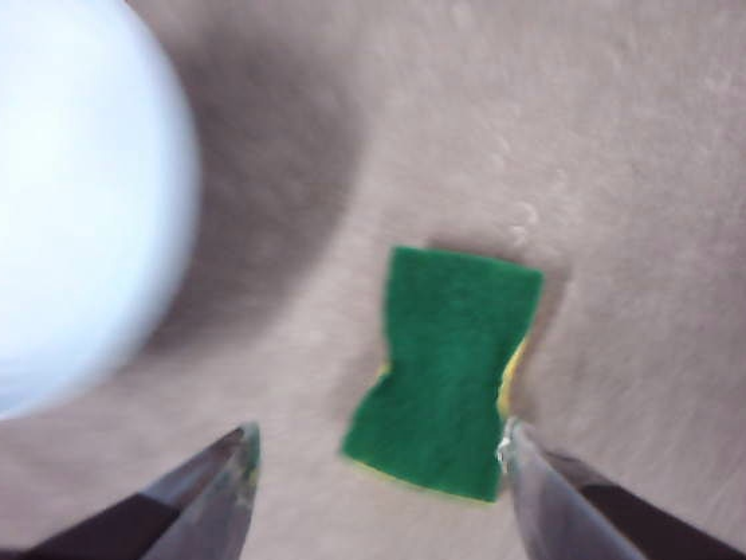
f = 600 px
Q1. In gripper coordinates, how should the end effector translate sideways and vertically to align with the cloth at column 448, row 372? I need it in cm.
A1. Right by 2.6 centimetres, down by 3.7 centimetres.

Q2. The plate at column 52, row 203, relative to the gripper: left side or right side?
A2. Left.

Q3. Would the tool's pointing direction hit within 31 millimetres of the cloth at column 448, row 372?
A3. No.

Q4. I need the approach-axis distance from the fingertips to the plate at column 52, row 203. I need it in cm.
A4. ~21.7 centimetres.

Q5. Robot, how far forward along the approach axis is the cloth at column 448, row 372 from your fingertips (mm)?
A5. ~107 millimetres.

